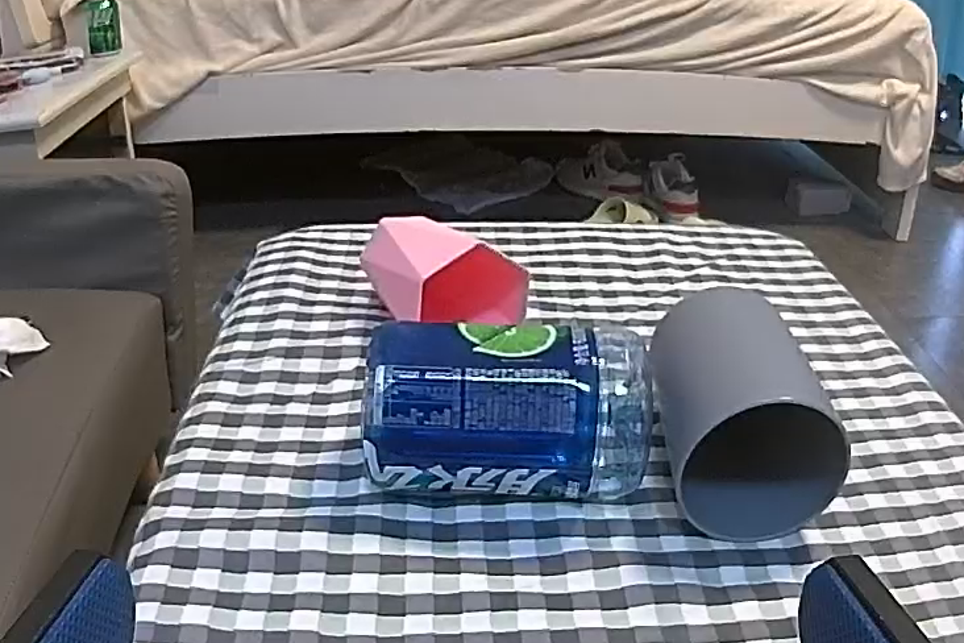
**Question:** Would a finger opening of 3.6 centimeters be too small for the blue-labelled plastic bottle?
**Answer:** Yes

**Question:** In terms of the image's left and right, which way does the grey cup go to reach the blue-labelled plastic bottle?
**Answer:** left

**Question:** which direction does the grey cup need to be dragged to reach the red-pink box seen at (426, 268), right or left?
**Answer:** left

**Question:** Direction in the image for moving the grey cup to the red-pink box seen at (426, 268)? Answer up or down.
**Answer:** up

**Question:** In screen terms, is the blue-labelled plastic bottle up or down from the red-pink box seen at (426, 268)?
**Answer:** down

